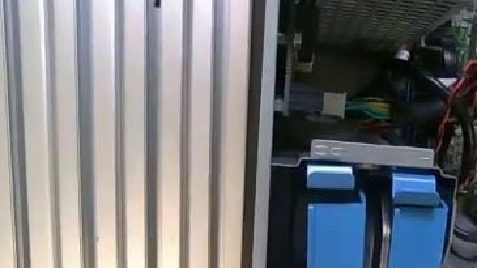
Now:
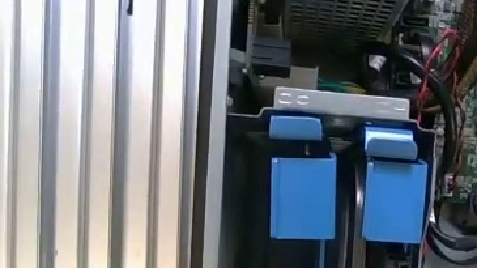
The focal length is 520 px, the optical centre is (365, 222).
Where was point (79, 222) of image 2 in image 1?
[117, 211]
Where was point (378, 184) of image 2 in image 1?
[403, 228]
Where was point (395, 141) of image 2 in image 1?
[420, 193]
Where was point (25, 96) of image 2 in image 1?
[61, 91]
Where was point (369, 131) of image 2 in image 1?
[396, 178]
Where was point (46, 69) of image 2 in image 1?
[80, 65]
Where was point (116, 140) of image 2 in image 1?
[149, 134]
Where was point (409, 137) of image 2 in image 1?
[432, 183]
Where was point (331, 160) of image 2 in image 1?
[361, 204]
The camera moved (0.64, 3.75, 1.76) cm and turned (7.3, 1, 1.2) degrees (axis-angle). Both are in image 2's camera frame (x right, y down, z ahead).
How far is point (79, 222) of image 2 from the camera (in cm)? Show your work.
Match in image 1: (117, 211)
Lens distortion: small
With the camera's turn undone = (117, 211) rotated by (-7.3, -1, -1.2) degrees = (105, 283)
Shift in y = 283 - 222 = 61 px
Pixels from centre = 283 - 222 = 61 px
Depth = (focal length * move down - pixels from centre * move ahead) / shift = (520 * 3.75 - 61 * 1.76) / 61 = (1950 - 107.36) / 61 = 1842.64 / 61 = 30.2 cm
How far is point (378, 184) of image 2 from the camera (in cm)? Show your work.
Match in image 1: (403, 228)
Lens distortion: small
With the camera's turn undone = (403, 228) rotated by (-7.3, -1, -1.2) degrees = (395, 294)
Shift in y = 294 - 184 = 110 px
Pixels from centre = 294 - 222 = 72 px
Depth = (focal length * move down - pixels from centre * move ahead) / shift = (520 * 3.75 - 72 * 1.76) / 110 = (1950 - 126.72) / 110 = 1823.28 / 110 = 16.6 cm
